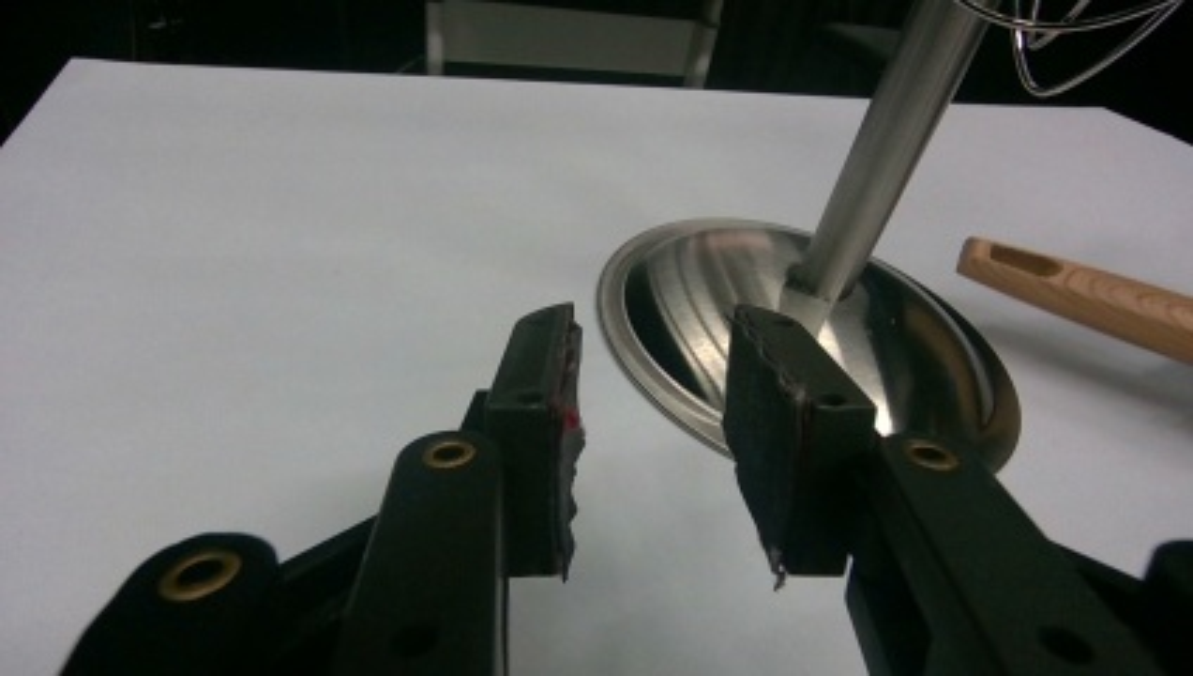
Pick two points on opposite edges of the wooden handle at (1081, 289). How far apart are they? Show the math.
Physical span ≈ 1.8 cm
Edges: (1072, 320), (1088, 270)
Span in the image = √((1088 - 1072)² + (320 - 270)²) = 52 px
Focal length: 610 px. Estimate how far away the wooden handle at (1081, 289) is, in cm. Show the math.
Distance = focal length × physical span / span in the image = 610 × 1.8 / 52 = 21.1 cm
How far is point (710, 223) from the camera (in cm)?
26.5
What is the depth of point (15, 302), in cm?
17.2
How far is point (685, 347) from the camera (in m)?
0.199
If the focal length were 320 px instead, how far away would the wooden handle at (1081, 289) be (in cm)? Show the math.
Distance = focal length × physical span / span in the image = 320 × 1.8 / 52 = 11.1 cm
